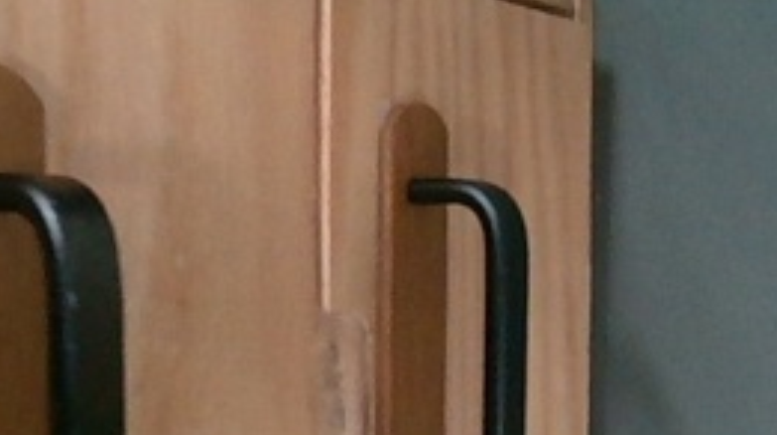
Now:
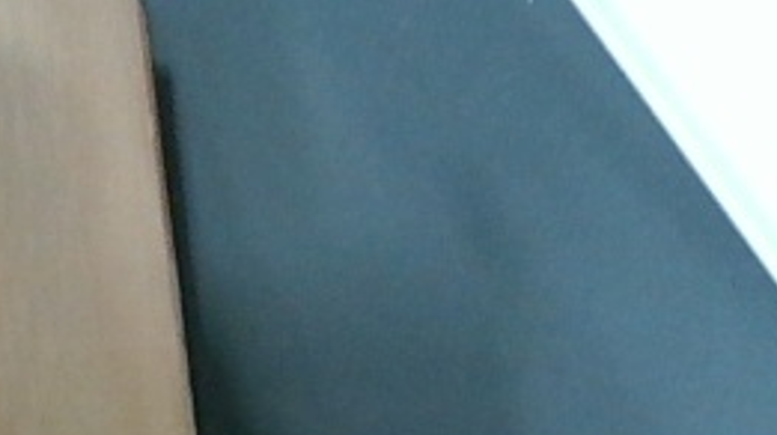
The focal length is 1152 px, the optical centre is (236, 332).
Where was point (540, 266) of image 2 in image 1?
out of view
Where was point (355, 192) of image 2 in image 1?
out of view
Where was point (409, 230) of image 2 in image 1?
out of view
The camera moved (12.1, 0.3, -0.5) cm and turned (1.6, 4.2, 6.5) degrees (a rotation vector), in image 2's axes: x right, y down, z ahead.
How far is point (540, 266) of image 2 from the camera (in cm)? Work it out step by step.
Match in image 1: out of view, so can't triangulate
Estimated depth: about 35.1 cm
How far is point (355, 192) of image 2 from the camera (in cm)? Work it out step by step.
Match in image 1: out of view, so can't triangulate
Estimated depth: about 38.8 cm
